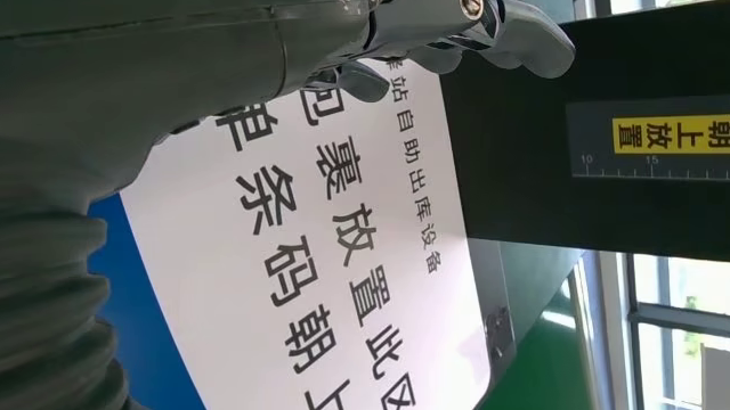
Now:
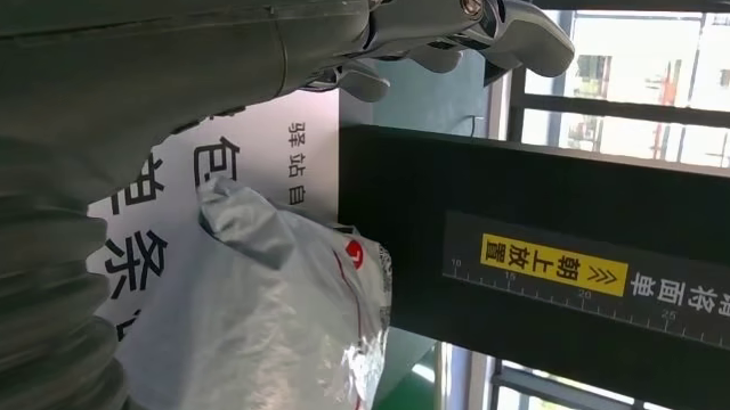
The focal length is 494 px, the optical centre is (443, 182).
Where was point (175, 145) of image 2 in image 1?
hidden
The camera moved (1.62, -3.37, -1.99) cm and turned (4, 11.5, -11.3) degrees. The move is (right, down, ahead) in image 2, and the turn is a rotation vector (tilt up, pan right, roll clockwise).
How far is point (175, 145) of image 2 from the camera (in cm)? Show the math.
In image 1: hidden, so can't triangulate
Depth ~ 22.8 cm
